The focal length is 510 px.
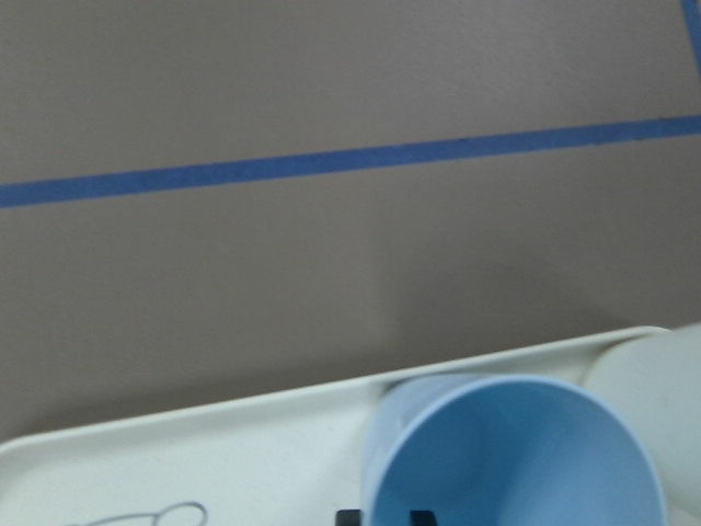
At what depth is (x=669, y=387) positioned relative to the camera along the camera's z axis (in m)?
0.160

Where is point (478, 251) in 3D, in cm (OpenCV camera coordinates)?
(5.7, -0.6, 22.9)

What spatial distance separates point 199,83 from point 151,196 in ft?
0.181

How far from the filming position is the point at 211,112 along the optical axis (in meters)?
0.224

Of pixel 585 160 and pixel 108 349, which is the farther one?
pixel 585 160

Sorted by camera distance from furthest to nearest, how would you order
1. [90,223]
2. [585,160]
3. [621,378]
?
[585,160]
[90,223]
[621,378]

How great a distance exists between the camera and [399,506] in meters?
0.204

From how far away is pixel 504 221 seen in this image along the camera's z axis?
23.2cm

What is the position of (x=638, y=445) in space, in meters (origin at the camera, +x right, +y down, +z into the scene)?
(0.091, 0.057, 0.161)

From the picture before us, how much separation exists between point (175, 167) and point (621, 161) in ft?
0.680

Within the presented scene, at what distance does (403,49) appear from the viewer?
0.787 ft

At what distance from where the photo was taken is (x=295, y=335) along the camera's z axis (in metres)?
0.212

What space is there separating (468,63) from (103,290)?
0.193 metres

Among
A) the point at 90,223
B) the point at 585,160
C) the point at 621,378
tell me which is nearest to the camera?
the point at 621,378

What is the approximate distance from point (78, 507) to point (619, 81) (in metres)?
0.304

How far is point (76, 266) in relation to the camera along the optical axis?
20.6 cm

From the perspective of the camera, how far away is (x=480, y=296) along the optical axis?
22.5 cm

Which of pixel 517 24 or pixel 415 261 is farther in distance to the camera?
pixel 517 24

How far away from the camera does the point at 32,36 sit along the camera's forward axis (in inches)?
8.63

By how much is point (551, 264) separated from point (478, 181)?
50 mm

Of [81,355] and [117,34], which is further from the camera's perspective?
[117,34]

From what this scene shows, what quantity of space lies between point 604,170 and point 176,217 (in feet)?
0.649

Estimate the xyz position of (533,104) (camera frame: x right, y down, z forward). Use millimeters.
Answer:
(88, -77, 244)
